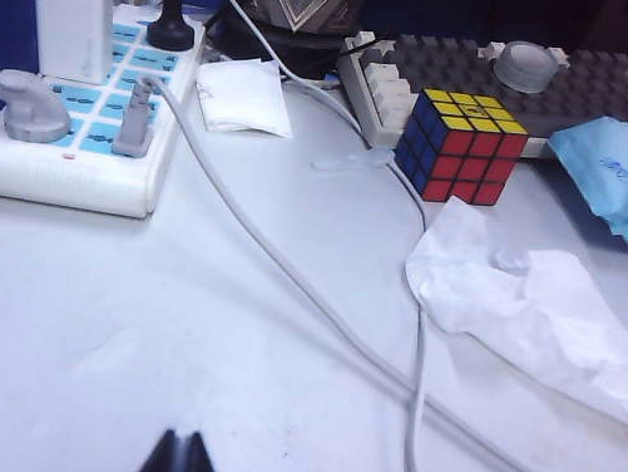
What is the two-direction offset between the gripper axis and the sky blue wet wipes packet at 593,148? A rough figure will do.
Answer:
right 26 cm, down 8 cm
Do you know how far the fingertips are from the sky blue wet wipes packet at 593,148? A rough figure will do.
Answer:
43 cm
